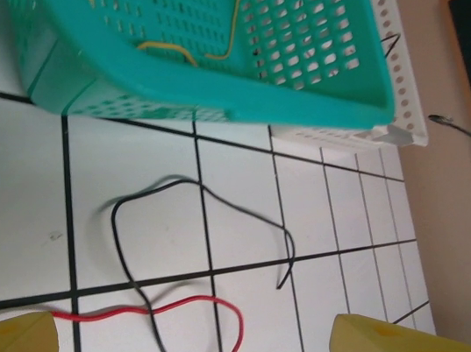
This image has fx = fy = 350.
(1) With respect to the gripper, is the teal basket at pixel [306, 66] located on the left or on the right?
Solution: right
(2) Self-check: in my camera frame, up or down to aim at the teal basket at pixel [306, 66]?
Solution: up
